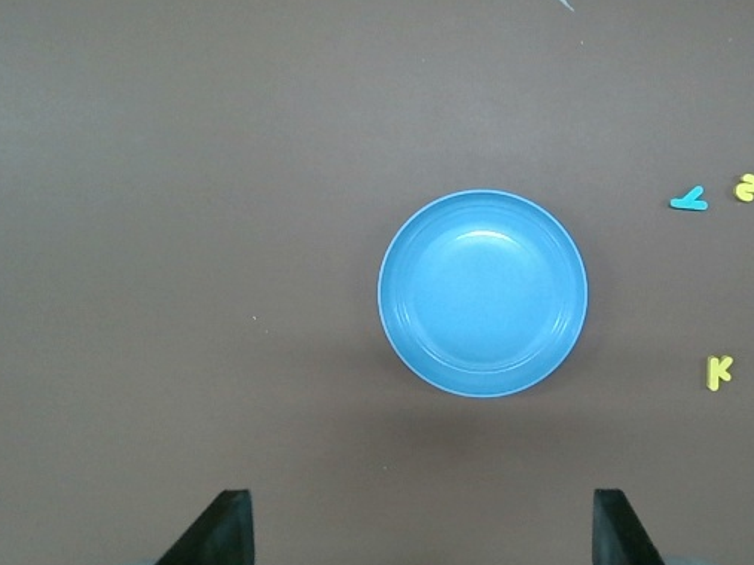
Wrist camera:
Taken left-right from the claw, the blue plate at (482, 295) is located 3.0 cm right.
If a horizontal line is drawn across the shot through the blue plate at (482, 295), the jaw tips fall below it.
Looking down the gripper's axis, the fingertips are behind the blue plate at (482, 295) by 40.0 cm.
